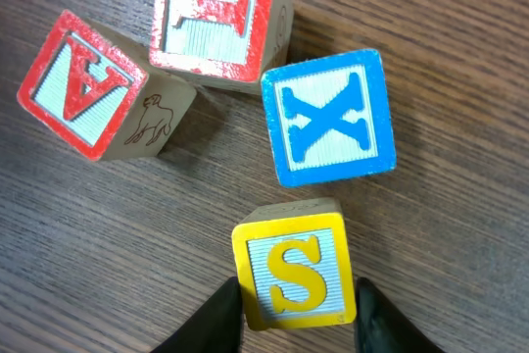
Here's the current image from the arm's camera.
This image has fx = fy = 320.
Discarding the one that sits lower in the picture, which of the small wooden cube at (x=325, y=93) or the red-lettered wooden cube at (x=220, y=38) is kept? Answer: the red-lettered wooden cube
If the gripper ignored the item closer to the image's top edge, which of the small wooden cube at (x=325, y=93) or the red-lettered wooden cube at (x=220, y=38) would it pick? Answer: the small wooden cube
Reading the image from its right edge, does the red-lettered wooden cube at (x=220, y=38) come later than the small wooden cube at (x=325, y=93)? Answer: yes
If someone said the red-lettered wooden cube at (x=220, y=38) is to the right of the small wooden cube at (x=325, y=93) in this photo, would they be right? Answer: no
